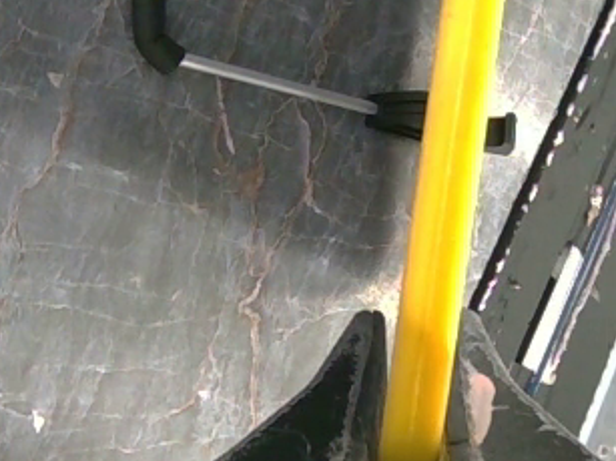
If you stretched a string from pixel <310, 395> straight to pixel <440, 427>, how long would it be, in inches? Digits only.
0.8

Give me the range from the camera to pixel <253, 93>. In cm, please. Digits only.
31.8

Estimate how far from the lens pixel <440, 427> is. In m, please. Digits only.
0.093

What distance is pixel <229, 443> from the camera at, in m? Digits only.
0.329

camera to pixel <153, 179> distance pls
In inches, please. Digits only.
11.7

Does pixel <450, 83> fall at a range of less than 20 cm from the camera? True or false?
True.

